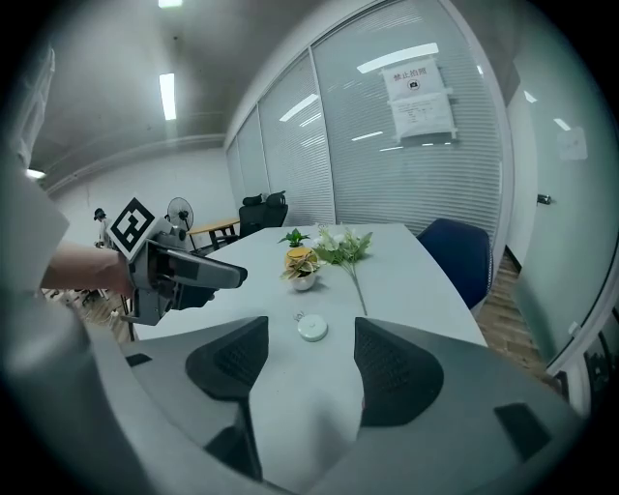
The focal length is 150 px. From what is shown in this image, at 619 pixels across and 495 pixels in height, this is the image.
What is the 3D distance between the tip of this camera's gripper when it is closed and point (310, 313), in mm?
192

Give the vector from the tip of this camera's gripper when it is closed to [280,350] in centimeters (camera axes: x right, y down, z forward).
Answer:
(-3.7, 11.6, 10.1)

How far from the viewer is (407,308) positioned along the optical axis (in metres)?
0.241

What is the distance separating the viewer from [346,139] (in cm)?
88.9

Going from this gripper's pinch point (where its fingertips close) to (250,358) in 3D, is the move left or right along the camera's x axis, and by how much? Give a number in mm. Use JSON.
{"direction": "left", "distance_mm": 25}

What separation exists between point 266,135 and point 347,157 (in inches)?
53.16

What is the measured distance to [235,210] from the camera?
373.0 cm

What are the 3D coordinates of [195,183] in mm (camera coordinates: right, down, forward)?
(-2839, -1636, 3027)

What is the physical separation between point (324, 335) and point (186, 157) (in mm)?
4714

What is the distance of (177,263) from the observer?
0.131 m

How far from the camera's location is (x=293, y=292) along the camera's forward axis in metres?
0.352

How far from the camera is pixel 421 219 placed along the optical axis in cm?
71.4

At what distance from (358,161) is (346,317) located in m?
1.006

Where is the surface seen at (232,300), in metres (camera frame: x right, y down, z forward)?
(-0.194, 0.138, 0.345)

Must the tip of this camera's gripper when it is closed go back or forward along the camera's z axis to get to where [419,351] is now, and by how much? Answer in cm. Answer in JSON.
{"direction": "back", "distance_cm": 6.3}

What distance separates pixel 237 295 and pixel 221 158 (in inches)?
176.11

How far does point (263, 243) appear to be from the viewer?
2.572 feet

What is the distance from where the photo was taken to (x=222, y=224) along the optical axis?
1.996 meters

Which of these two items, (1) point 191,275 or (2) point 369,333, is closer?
(2) point 369,333

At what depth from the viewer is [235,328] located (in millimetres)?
69

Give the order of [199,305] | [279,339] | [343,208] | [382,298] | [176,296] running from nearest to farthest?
[176,296] → [199,305] → [279,339] → [382,298] → [343,208]

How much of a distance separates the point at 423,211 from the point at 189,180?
4.522 metres

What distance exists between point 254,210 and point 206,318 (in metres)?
1.935

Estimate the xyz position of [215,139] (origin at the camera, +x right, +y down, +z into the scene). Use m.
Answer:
(-2.414, -2.830, 2.948)

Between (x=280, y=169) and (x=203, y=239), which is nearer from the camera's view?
(x=280, y=169)

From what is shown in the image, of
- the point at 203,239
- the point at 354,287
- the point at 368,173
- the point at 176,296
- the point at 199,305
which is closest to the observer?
the point at 176,296

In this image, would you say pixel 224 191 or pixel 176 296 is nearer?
pixel 176 296
